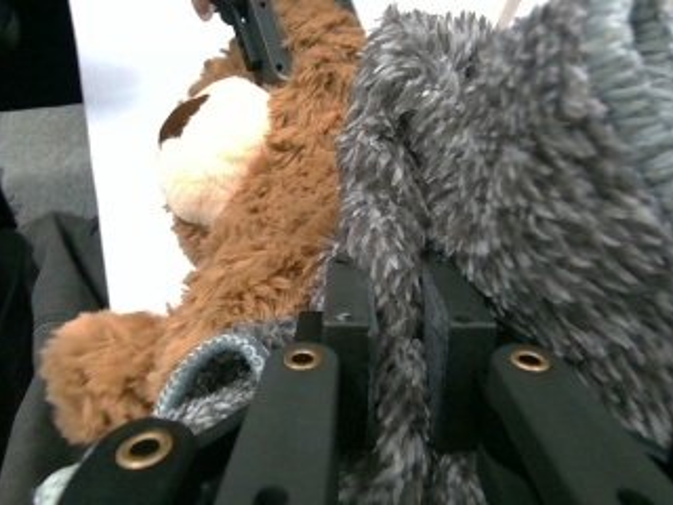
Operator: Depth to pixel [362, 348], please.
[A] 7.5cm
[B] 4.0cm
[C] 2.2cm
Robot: A
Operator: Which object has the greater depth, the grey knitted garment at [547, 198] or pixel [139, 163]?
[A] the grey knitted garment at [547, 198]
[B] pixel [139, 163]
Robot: B
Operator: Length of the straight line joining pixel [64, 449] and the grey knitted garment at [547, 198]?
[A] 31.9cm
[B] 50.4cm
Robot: A
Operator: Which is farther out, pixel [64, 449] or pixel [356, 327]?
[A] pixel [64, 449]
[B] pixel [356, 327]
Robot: A
